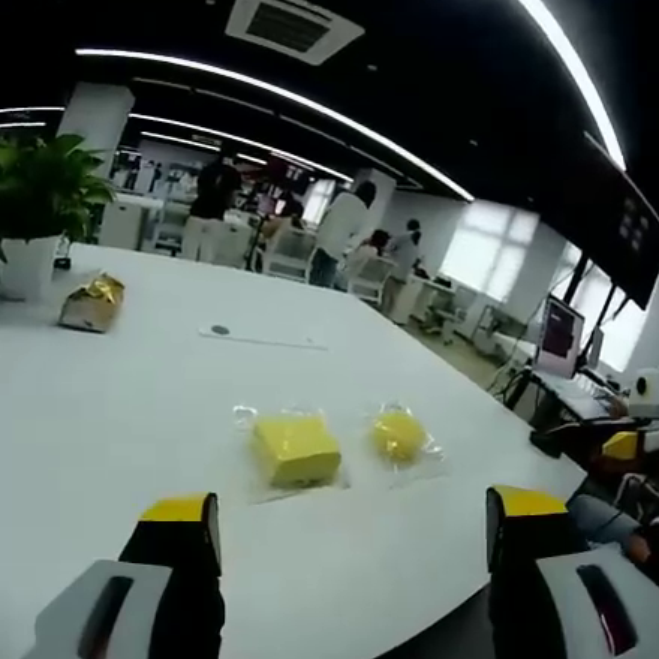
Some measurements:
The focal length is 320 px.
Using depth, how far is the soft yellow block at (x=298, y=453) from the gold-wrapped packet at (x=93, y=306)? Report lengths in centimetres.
41.8 cm
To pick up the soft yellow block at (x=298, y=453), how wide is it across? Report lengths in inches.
3.6 in
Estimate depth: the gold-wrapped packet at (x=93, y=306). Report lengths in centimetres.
39.0 cm
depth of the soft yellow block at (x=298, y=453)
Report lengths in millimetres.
319 mm
